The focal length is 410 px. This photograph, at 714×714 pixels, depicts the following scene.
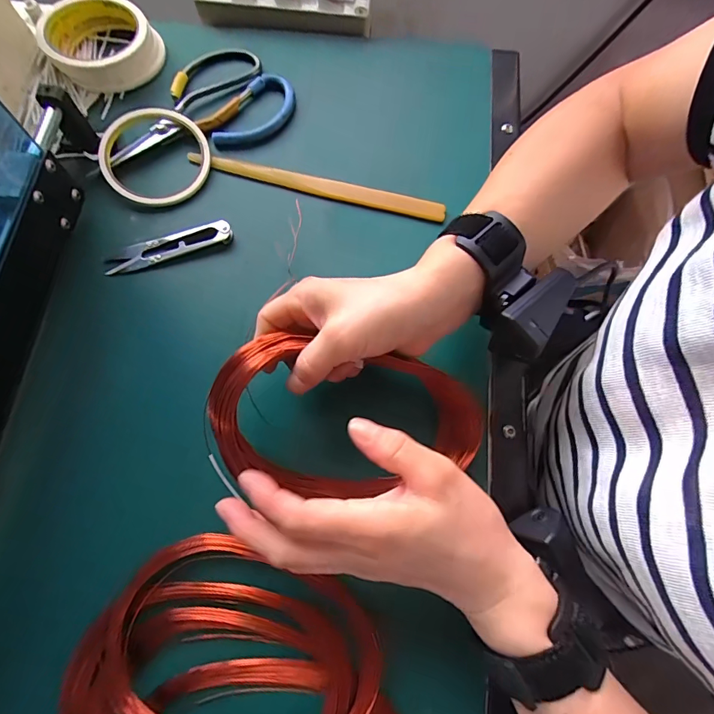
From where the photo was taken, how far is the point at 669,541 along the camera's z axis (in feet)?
0.624

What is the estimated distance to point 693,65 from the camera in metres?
0.239

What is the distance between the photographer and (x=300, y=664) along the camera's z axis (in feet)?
0.829

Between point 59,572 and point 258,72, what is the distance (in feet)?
1.471

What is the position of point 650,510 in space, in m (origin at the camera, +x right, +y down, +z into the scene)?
(0.143, 0.075, 0.201)

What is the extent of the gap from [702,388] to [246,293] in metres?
0.317

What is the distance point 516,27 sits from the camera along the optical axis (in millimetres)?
954

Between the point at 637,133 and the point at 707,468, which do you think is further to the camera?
the point at 637,133

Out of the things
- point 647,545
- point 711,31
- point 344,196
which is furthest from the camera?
point 344,196

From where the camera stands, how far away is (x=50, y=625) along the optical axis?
270 millimetres

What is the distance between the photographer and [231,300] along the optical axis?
35.7 centimetres

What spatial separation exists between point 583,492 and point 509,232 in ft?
0.550

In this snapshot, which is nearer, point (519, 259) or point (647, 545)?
point (647, 545)

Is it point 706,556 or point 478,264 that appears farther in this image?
point 478,264

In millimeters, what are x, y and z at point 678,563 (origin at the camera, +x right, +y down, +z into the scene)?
(144, 93, 185)

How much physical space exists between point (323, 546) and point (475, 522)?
75 millimetres

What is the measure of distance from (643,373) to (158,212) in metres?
0.374

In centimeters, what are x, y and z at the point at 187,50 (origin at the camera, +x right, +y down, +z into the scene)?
(-16.8, -30.4, 40.8)

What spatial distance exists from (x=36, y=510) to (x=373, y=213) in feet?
1.120

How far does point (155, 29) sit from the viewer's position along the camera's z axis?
404 mm

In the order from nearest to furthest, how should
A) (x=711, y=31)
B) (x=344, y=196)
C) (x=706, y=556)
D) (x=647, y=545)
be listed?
(x=706, y=556) → (x=647, y=545) → (x=711, y=31) → (x=344, y=196)

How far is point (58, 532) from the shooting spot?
291mm

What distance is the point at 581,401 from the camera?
0.853ft
